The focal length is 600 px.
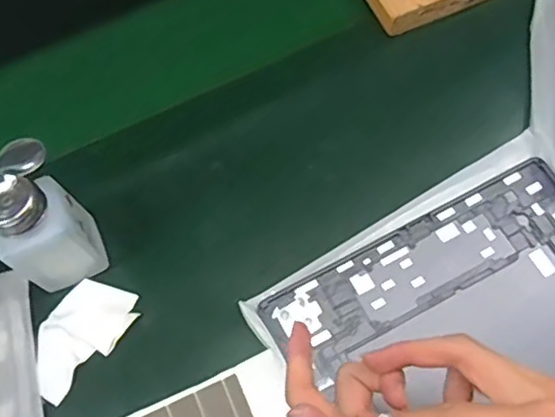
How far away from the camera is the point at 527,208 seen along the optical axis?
0.463m

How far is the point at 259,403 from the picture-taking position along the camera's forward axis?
42.5 centimetres

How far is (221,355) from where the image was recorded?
0.445 m

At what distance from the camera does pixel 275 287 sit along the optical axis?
45.7cm

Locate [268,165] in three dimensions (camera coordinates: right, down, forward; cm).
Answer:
(-0.7, -3.6, 49.8)

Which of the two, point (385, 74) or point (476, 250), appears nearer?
point (476, 250)

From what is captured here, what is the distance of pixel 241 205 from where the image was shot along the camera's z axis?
19.46 inches

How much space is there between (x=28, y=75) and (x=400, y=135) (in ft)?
1.228

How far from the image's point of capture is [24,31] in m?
0.710

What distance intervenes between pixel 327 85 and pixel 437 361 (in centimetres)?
28.8

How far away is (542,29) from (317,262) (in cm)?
28.3

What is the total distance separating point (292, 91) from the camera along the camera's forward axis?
0.511 meters

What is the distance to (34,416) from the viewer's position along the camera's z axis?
436mm

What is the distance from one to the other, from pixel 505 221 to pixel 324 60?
0.205 meters

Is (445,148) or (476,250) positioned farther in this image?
(445,148)

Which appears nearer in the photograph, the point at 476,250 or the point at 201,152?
the point at 476,250

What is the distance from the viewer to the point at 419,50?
1.768 ft

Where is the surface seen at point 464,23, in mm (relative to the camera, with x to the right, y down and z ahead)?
(170, -166, 542)

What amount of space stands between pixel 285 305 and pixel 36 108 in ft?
1.114

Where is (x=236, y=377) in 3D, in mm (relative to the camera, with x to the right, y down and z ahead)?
(-29, 123, 434)

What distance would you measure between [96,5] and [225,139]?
0.337 m
